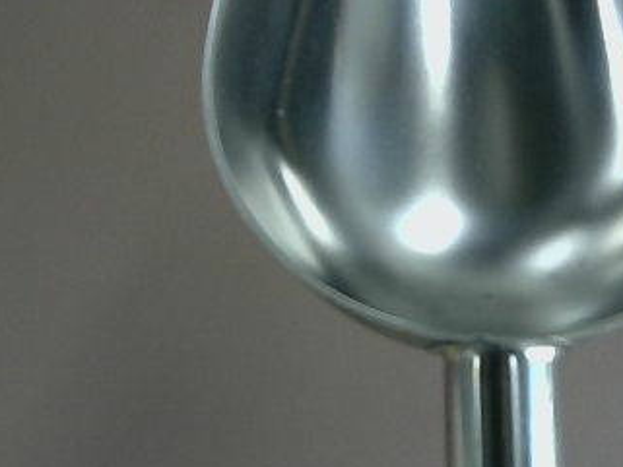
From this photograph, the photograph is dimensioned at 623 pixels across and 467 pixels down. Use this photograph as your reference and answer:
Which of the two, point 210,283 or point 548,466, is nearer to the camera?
point 548,466

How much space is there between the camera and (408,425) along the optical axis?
1.205ft

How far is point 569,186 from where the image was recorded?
5.62 inches

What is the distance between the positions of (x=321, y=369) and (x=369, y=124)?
23.7 cm

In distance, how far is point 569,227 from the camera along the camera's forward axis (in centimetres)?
14.0

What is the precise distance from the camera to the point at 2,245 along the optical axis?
15.30 inches

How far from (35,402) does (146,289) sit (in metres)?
0.063

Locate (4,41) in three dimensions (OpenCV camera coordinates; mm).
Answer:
(-127, -81, 400)

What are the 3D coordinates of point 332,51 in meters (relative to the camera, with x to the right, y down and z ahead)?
(0.004, -0.030, 0.151)

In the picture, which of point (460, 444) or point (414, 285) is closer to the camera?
point (460, 444)

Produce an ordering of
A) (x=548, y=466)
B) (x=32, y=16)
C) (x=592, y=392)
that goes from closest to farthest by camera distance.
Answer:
1. (x=548, y=466)
2. (x=592, y=392)
3. (x=32, y=16)

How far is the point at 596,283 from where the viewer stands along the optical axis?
13.5cm

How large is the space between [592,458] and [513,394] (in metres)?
0.277

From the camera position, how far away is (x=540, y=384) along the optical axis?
11.0 centimetres

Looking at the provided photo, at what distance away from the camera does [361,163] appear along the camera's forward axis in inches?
5.77

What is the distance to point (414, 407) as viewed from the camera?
36.8 centimetres

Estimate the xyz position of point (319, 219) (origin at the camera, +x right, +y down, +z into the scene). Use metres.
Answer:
(0.001, -0.002, 0.143)

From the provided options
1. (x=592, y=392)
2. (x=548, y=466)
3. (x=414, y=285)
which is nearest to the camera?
(x=548, y=466)

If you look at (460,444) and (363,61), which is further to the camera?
(363,61)

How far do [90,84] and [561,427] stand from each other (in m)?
0.245

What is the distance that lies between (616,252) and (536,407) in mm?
40

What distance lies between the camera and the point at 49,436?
37.7 centimetres

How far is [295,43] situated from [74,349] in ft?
0.854
